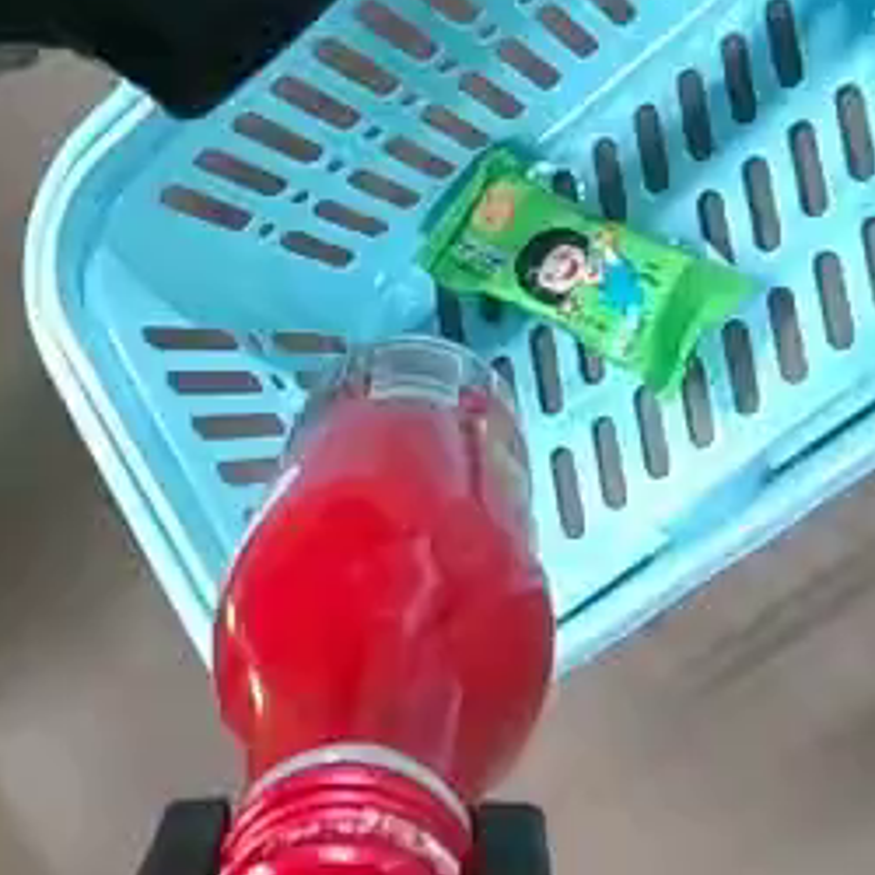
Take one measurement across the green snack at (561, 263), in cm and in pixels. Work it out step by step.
Actual size ≈ 11.9 cm
Endpoints: (446, 202), (703, 338)
Size in the image = √((703 - 446)² + (338 - 202)²) = 291 px
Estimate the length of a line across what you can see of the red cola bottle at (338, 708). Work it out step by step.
Actual size ≈ 4.2 cm
Endpoints: (222, 708), (537, 708)
Size in the image = 537 - 222 = 315 px
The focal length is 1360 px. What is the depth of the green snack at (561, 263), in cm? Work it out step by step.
Distance from the camera = focal length · actual size / size in the image = 1360 · 11.9 / 291 = 55.6 cm
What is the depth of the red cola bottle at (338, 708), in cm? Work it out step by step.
Distance from the camera = focal length · actual size / size in the image = 1360 · 4.2 / 315 = 18.1 cm
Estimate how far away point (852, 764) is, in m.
0.508
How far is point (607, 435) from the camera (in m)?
0.553
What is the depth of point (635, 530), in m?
0.546
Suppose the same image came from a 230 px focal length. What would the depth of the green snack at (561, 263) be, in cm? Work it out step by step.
Distance from the camera = focal length · actual size / size in the image = 230 · 11.9 / 291 = 9.4 cm
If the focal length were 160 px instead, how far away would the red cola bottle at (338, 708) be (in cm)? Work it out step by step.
Distance from the camera = focal length · actual size / size in the image = 160 · 4.2 / 315 = 2.1 cm
